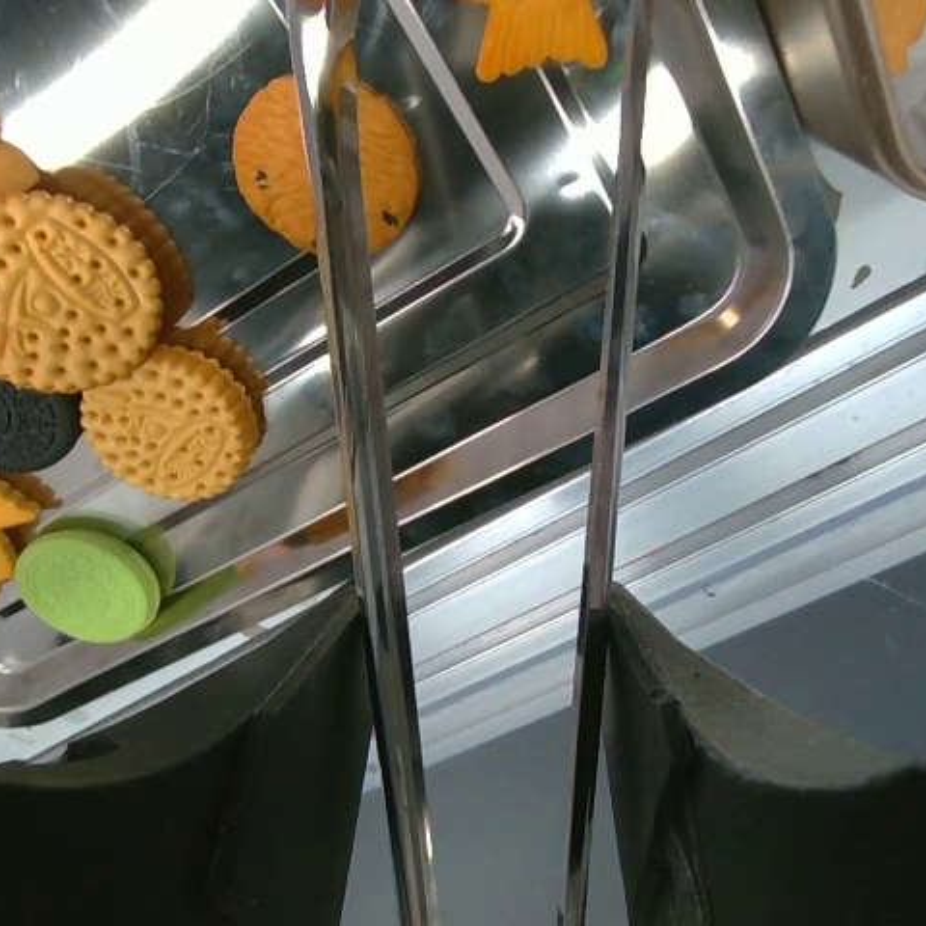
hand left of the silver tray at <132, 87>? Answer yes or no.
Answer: No.
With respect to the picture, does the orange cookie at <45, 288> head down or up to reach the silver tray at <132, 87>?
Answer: Up.
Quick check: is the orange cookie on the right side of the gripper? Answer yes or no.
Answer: No.
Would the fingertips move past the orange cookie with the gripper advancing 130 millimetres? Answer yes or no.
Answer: Yes.
